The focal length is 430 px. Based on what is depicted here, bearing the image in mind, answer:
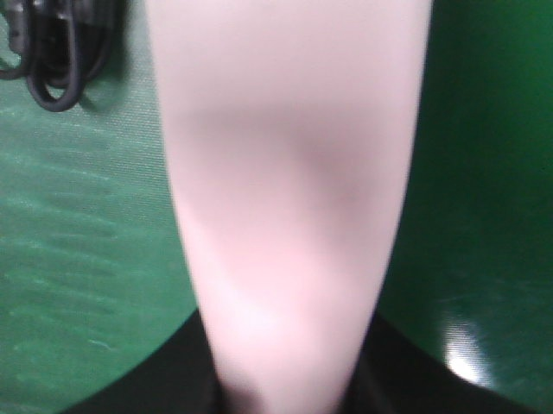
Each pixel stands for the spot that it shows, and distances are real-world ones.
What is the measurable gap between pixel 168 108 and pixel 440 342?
6.63 inches

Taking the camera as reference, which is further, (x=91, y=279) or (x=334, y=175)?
(x=91, y=279)

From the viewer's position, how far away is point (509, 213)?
0.556 ft

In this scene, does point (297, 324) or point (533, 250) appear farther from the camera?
point (533, 250)

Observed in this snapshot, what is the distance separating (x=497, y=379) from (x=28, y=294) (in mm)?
221

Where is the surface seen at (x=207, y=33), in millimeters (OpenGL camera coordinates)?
(-11, 26, -70)

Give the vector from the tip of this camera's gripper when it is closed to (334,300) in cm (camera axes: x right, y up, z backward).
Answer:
(1.1, 1.0, 4.1)

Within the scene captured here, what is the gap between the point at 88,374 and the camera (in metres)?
0.215

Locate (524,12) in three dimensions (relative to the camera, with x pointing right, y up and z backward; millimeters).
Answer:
(83, 61, -145)

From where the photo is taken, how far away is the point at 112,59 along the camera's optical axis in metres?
0.169

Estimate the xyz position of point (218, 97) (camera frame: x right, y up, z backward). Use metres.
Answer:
(-0.010, 0.016, -0.073)

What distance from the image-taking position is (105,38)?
0.527 ft

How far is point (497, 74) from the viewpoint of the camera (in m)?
0.153

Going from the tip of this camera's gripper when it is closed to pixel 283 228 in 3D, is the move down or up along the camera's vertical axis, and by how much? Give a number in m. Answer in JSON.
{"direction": "up", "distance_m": 0.024}

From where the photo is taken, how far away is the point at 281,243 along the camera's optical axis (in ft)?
0.248

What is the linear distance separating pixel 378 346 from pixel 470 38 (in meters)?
0.121

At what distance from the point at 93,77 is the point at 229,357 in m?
0.130

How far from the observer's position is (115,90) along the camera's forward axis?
17.3 cm

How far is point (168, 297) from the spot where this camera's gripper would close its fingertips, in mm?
94

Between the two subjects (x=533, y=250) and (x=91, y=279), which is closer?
(x=533, y=250)

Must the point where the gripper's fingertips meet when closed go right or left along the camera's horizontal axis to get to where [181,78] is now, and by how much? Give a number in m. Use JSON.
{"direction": "left", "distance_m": 0.017}

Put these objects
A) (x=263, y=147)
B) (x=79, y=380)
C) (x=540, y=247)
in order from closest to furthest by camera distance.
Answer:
1. (x=263, y=147)
2. (x=540, y=247)
3. (x=79, y=380)

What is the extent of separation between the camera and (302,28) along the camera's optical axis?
0.067 metres

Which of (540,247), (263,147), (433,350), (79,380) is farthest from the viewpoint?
(79,380)

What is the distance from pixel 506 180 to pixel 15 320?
230mm

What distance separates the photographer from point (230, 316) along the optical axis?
88 mm

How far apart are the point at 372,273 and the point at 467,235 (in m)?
0.112
